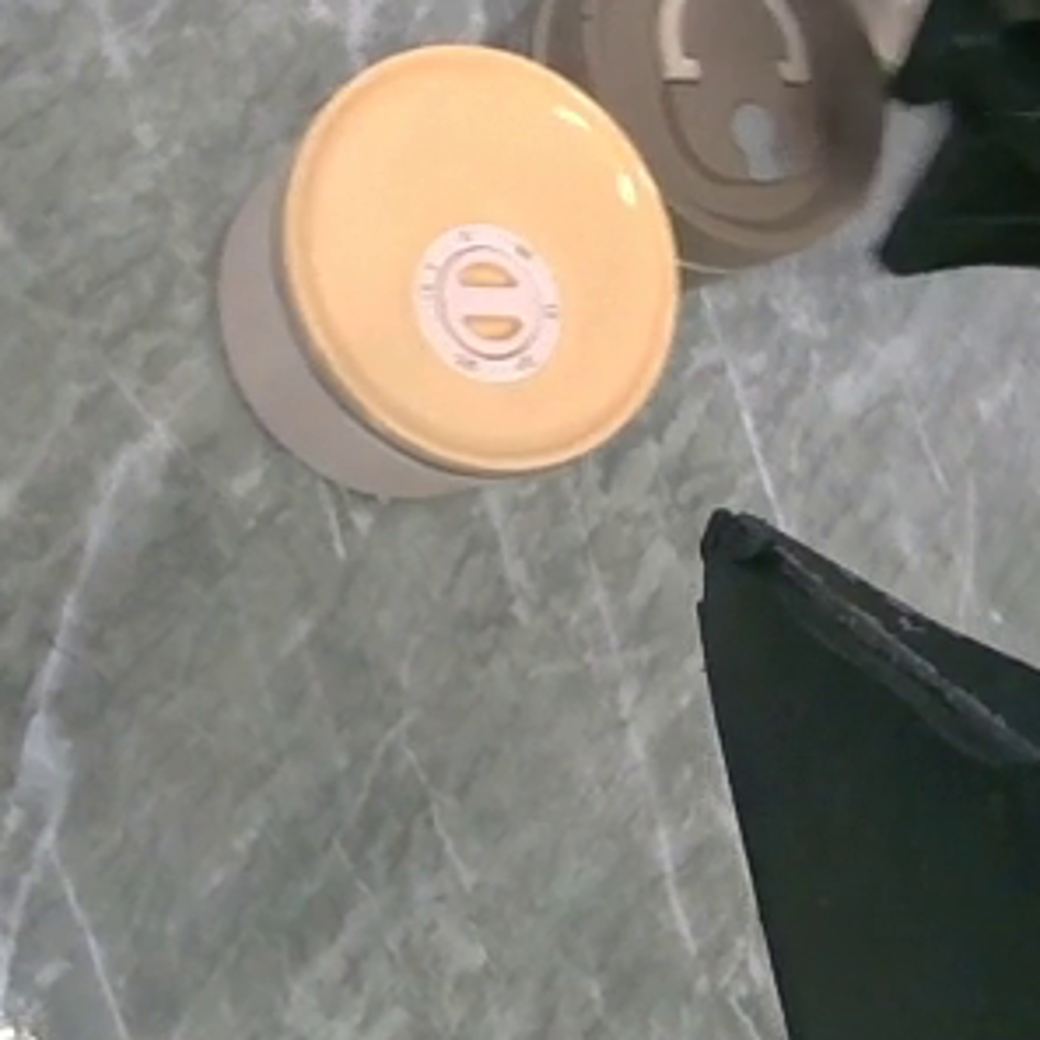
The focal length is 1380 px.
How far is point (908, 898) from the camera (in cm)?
9.2
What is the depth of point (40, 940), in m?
0.35
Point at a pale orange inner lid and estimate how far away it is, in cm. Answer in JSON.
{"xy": [477, 264], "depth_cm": 35.9}
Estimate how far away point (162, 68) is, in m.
0.41
